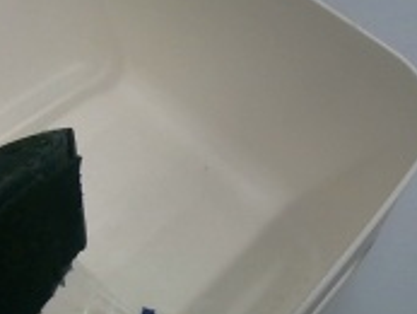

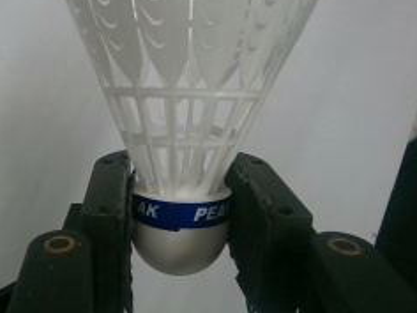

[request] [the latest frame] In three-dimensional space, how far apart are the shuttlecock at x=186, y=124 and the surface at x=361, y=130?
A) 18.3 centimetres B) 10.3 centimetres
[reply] A
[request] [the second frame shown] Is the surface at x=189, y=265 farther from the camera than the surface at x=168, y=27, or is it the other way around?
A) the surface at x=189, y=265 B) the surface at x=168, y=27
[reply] A
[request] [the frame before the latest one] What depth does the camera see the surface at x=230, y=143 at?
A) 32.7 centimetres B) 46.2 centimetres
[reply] A
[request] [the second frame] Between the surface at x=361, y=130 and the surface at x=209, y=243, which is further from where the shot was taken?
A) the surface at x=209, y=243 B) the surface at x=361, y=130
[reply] B
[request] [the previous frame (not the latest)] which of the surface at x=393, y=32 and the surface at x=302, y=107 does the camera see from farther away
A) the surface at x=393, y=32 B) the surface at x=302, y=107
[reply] A
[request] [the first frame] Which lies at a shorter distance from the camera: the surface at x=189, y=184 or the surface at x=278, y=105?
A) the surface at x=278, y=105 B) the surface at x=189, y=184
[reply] A
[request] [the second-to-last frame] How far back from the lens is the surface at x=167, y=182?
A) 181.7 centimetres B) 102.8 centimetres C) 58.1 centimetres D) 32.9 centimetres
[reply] D
